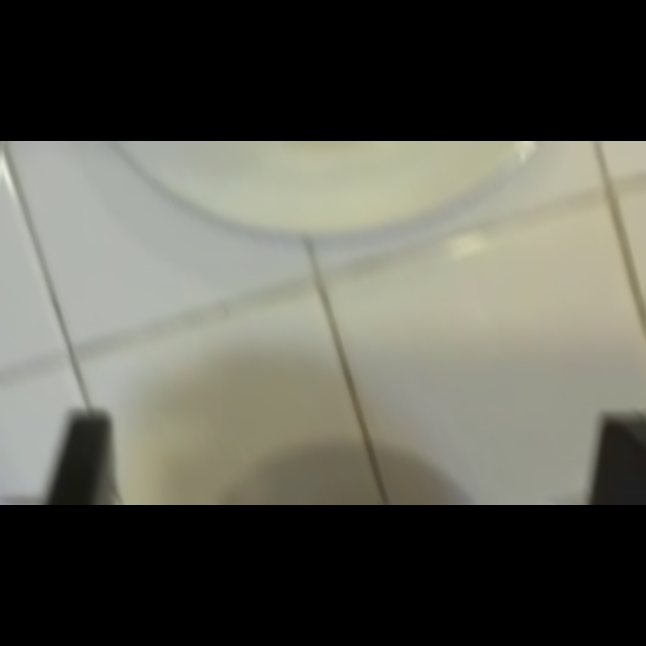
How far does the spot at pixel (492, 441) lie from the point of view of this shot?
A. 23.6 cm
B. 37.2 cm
B.
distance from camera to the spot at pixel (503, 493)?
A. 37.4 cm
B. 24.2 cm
A.
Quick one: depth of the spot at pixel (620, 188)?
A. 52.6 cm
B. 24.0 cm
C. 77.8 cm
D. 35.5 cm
D.
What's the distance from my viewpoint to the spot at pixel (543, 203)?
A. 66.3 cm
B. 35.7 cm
B.
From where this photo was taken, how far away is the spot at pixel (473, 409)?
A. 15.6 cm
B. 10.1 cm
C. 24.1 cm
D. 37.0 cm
D.
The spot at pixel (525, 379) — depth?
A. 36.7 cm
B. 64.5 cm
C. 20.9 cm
A.
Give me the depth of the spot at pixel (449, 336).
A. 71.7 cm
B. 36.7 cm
B.
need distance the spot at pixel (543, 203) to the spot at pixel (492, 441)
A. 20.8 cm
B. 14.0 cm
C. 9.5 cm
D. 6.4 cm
C.
